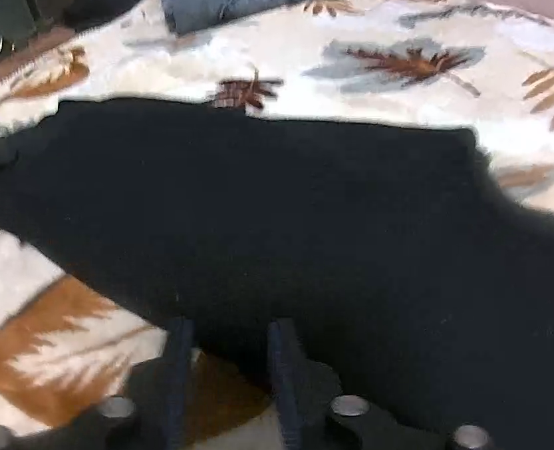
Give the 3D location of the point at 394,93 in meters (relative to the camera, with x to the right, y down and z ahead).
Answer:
(0.088, -0.096, 0.284)

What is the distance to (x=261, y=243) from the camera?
165mm

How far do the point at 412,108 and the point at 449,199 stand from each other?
4.74 inches

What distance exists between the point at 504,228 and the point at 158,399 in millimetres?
151

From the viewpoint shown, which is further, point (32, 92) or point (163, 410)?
point (32, 92)

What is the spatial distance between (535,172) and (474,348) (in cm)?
13.5

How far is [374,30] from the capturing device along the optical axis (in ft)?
1.275

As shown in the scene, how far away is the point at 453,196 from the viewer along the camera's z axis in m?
0.172

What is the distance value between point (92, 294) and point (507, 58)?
37.9 centimetres

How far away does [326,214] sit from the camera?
0.564 ft

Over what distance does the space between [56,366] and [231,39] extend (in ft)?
1.159

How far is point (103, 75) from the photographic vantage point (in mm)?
397

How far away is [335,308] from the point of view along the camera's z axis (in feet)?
0.471

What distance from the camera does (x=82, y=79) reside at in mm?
404

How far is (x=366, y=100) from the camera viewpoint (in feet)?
0.923

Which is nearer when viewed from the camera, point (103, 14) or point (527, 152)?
point (527, 152)

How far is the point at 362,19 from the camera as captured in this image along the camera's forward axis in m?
0.416

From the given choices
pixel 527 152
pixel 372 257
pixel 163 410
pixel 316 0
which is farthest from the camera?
pixel 316 0

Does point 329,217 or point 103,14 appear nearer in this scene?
point 329,217

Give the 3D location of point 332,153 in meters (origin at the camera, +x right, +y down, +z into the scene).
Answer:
(0.028, -0.035, 0.202)

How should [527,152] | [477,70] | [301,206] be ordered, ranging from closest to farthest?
[301,206]
[527,152]
[477,70]

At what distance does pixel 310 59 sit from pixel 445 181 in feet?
0.707

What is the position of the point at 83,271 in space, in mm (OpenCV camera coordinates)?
(-97, 24, 191)
